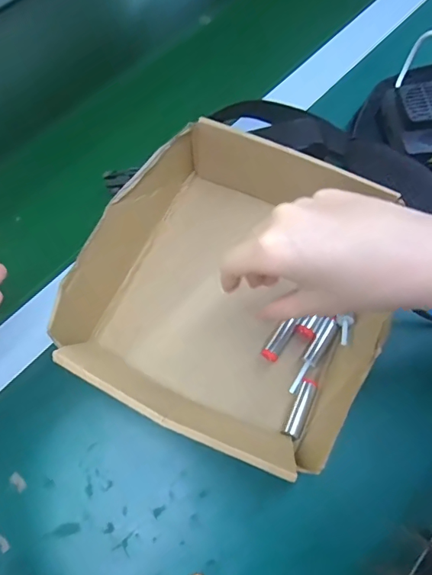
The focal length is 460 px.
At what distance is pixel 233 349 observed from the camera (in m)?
0.37

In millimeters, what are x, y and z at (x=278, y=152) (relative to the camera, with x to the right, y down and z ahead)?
(49, -105, 354)

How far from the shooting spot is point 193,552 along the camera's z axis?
1.013 feet

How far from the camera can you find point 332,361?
1.139ft

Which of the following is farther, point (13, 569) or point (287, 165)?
point (287, 165)

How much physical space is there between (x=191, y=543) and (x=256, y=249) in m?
0.21

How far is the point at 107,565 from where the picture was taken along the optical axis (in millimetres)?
301

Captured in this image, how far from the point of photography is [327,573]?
312 mm

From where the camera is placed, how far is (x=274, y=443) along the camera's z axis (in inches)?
12.07

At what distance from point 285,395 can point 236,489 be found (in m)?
0.08

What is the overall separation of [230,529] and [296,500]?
0.168ft

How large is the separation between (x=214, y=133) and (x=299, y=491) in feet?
0.92

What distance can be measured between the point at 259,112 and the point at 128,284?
210 mm

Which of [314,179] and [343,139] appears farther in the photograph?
[343,139]

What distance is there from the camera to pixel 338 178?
34.8 cm

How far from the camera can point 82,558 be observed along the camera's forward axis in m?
0.30

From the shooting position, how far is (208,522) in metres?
0.32

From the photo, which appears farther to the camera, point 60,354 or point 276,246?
point 60,354

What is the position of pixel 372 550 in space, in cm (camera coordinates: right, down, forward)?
(10.8, 18.3, 31.7)

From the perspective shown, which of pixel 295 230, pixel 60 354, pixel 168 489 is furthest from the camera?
pixel 168 489

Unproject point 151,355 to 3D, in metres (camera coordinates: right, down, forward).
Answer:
(-0.051, 0.054, 0.361)

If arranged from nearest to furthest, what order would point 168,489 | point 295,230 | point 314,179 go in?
point 295,230
point 168,489
point 314,179

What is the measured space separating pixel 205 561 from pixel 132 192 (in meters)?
0.27
